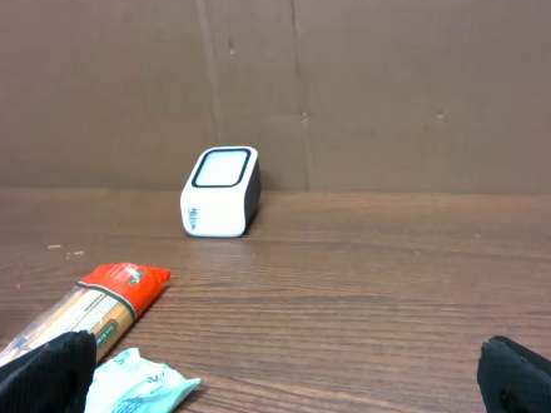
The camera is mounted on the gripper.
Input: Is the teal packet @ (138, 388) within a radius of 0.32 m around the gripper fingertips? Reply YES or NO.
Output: YES
